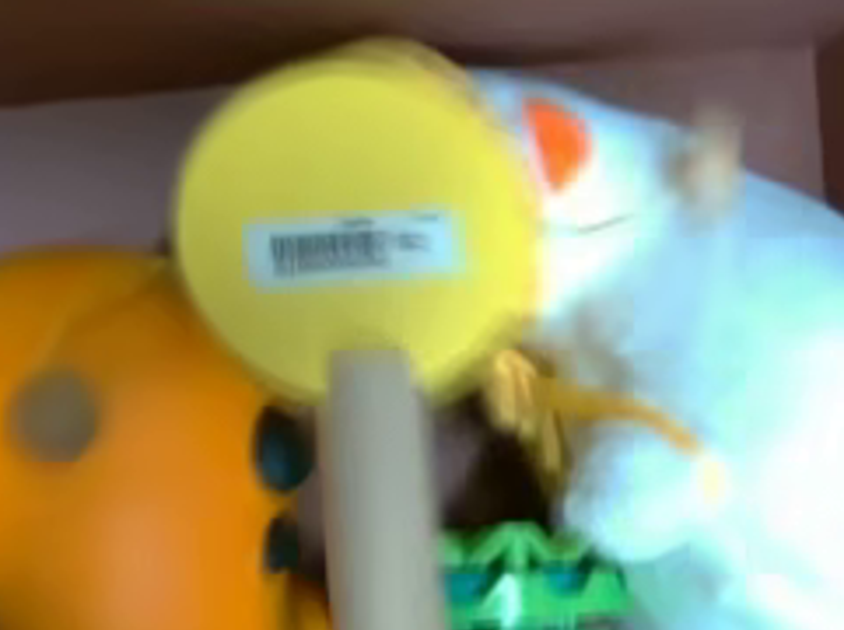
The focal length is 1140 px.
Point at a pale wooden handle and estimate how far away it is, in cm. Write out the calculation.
Location: (376, 432)
Opposite edges: (335, 615), (443, 604)
Size in the image = √((443 - 335)² + (615 - 604)²) = 109 px
Physical size ≈ 1.6 cm
Depth = focal length · physical size / size in the image = 1140 · 1.6 / 109 = 16.7 cm
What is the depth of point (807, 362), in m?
0.17
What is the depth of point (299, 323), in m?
0.17
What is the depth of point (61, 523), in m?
0.16
